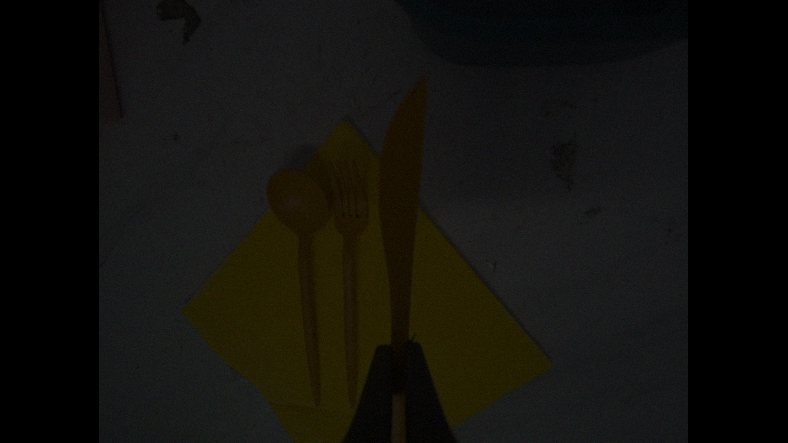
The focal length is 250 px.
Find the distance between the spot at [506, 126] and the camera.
0.143 metres
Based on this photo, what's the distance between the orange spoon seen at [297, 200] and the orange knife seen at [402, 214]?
0.097 metres
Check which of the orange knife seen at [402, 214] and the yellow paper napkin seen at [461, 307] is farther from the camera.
the yellow paper napkin
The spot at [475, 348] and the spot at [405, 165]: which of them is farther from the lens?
the spot at [475, 348]
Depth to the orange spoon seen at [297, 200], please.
0.155 metres
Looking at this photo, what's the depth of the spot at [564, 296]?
0.158 metres
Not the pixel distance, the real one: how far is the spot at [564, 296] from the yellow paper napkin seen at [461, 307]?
0.065 metres
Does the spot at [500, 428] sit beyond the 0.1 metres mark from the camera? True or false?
true
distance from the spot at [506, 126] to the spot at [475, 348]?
0.137 metres
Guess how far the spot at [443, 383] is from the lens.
0.183 metres
